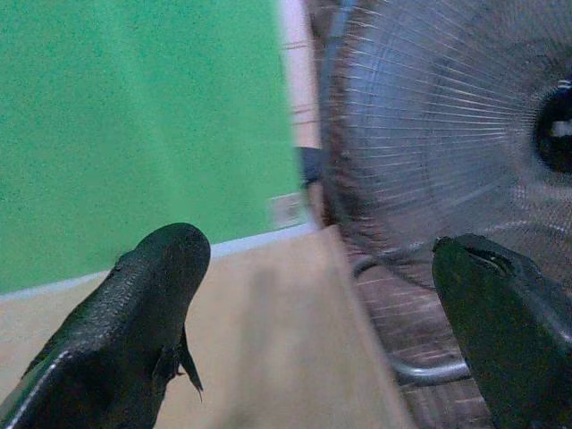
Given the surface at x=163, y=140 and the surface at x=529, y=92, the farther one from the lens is the surface at x=529, y=92.
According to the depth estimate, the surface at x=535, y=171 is 338 millimeters from the camera.
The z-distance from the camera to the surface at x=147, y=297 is 67 millimeters.
